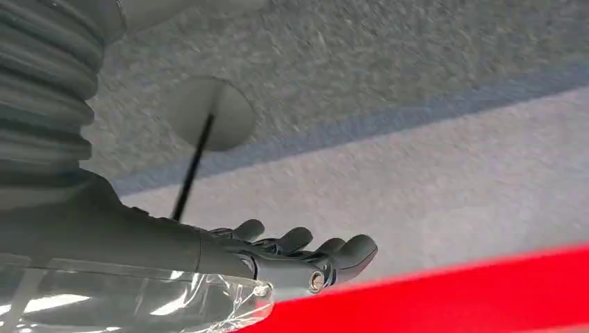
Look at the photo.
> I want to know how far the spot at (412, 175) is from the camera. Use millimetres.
1195 millimeters.
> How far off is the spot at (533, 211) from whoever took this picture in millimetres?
1310 millimeters.
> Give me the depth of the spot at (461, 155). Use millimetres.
1130 millimeters.
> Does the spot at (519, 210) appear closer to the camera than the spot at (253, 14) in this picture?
No.
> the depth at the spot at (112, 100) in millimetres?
996 millimeters.
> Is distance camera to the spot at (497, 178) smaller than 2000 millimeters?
Yes.
